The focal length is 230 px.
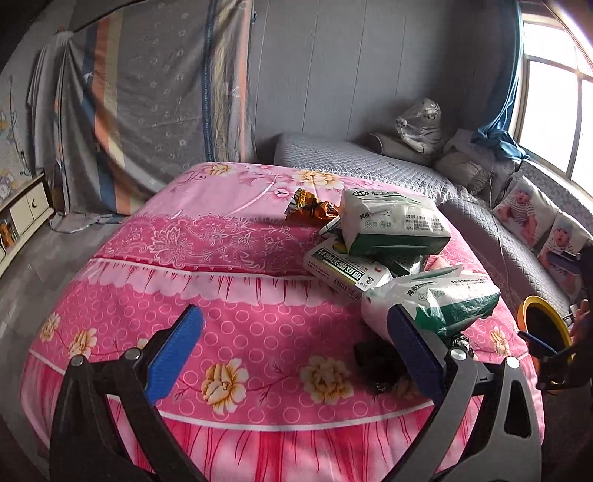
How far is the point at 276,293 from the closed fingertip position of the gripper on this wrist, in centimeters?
13.8

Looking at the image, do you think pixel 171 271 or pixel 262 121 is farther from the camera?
pixel 262 121

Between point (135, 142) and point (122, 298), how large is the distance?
1442 mm

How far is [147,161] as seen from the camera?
3.988ft

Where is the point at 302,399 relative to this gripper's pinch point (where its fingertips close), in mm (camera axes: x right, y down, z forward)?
(6, 100, 30)

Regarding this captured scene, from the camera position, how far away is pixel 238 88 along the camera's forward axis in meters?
1.096

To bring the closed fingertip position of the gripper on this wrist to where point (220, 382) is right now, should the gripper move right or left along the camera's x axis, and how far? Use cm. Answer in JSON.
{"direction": "left", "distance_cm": 6.6}

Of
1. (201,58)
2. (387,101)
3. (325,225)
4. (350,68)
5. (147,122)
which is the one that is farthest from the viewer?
(387,101)

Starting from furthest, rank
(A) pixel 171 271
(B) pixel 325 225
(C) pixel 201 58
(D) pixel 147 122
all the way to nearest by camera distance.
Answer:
1. (D) pixel 147 122
2. (C) pixel 201 58
3. (B) pixel 325 225
4. (A) pixel 171 271

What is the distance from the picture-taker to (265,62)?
138.2cm

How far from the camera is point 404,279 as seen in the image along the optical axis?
200 millimetres

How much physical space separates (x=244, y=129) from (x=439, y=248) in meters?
1.342

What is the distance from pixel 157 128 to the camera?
3.662 feet

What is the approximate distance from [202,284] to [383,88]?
211.8 centimetres

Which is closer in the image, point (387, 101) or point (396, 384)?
point (396, 384)

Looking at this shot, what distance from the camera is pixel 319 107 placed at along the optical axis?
166.9 centimetres

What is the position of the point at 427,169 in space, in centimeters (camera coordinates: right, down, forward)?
(106.4, -57.9, 156.9)

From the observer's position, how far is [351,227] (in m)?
0.283

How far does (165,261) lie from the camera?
10.89 inches

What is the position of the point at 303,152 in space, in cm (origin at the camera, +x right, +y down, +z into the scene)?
(4.1, -51.0, 125.1)

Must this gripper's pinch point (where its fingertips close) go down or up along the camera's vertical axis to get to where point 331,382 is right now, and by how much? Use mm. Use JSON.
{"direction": "down", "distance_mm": 93}

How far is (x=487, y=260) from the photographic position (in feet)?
2.537

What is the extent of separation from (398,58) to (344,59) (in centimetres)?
53.8

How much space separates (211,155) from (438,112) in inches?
72.42

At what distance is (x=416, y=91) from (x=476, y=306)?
224.5 centimetres

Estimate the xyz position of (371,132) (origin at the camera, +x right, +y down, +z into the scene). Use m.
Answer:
(0.670, -0.959, 1.788)

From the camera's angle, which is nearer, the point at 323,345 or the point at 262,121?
the point at 323,345
